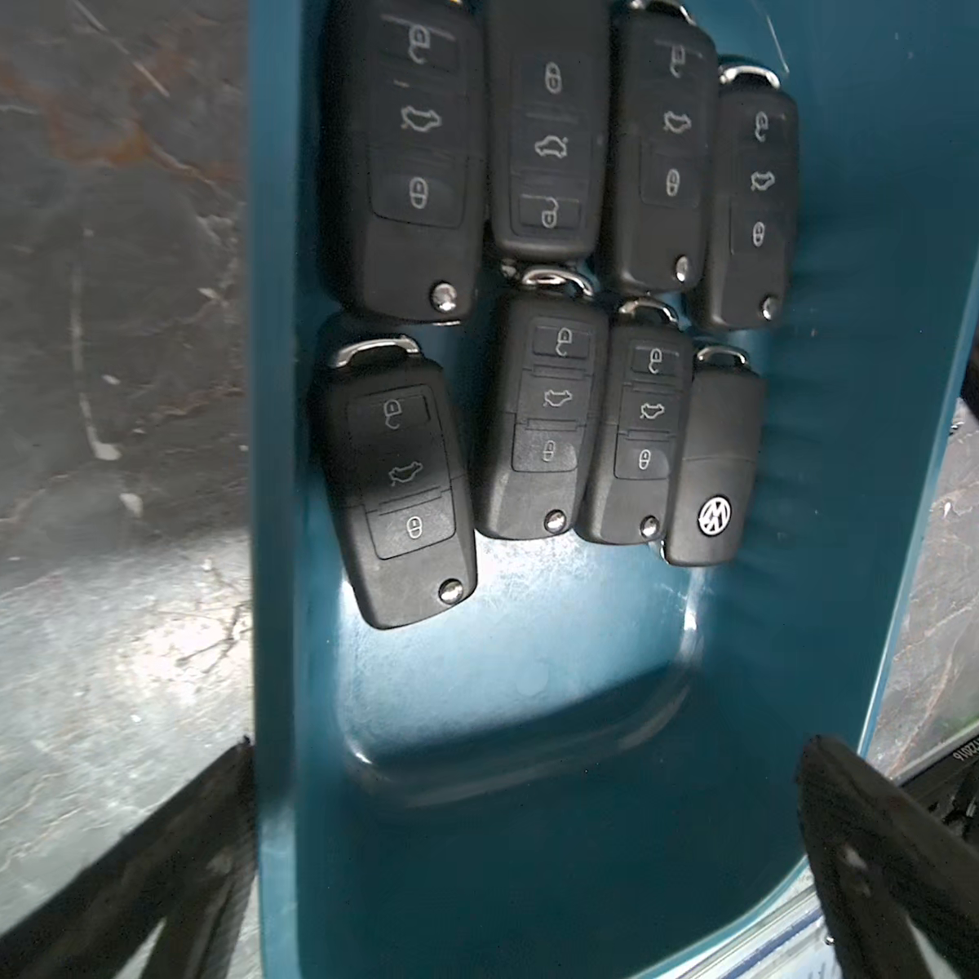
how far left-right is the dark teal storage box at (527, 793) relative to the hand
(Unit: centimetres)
0.2 cm left
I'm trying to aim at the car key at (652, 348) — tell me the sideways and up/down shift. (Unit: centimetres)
3.4 cm right / 4.6 cm up
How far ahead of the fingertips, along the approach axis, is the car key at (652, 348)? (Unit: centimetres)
9.2 cm
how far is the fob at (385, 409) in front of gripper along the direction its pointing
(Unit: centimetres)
5.8 cm
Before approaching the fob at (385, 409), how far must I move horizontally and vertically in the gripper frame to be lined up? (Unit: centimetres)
3.5 cm left / 4.2 cm up
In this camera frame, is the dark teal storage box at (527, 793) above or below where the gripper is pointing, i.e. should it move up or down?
down
